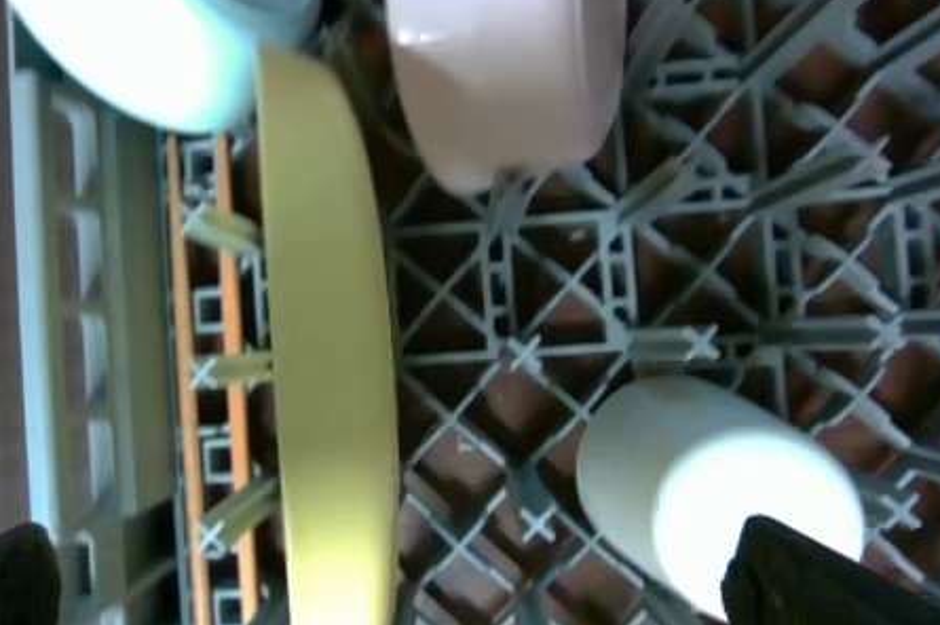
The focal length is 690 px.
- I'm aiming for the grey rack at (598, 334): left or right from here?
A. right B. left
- A. right
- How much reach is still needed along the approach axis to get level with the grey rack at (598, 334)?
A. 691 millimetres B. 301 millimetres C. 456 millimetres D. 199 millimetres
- D. 199 millimetres
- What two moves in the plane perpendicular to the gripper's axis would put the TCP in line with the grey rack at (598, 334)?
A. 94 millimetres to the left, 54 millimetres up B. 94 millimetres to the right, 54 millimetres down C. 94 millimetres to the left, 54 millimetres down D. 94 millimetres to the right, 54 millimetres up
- B. 94 millimetres to the right, 54 millimetres down
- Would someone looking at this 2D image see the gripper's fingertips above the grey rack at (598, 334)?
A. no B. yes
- A. no
